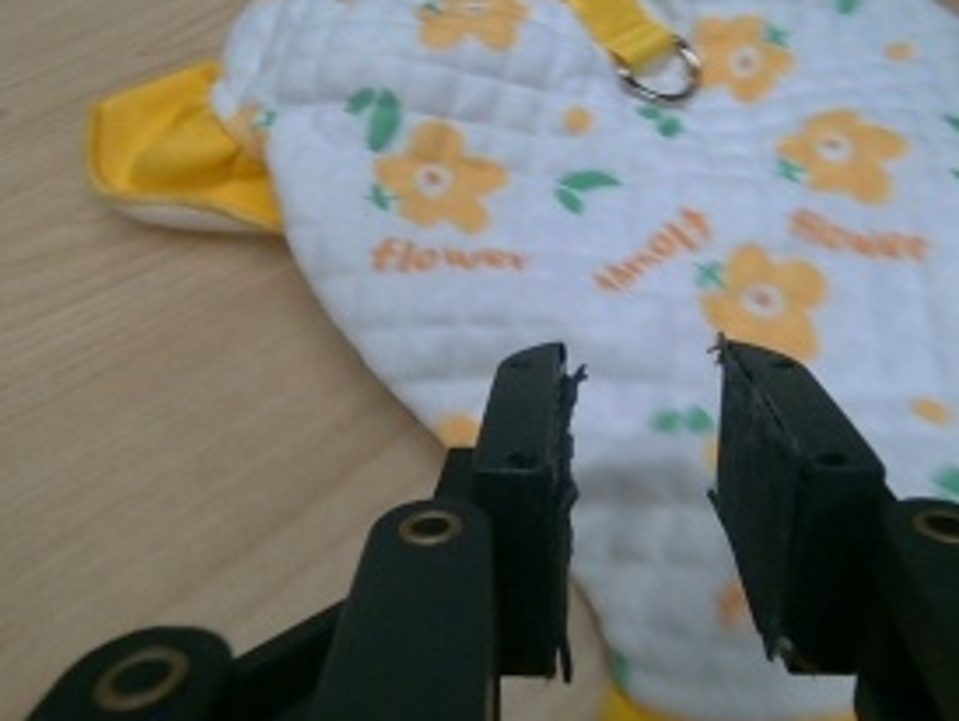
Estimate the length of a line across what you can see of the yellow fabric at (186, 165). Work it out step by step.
Actual size: about 3.4 cm
Edge pixels: (105, 194), (240, 146)
Apparent size = sqrt((240 - 105)^2 + (194 - 146)^2) = 143 px
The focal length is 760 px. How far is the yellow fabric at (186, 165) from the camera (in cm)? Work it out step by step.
Distance from the camera = focal length * actual size / apparent size = 760 * 3.4 / 143 = 18.1 cm
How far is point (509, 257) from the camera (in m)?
0.160
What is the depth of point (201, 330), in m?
0.169
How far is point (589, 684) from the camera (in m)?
0.132
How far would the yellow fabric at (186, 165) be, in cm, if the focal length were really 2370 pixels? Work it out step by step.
Distance from the camera = focal length * actual size / apparent size = 2370 * 3.4 / 143 = 56.3 cm
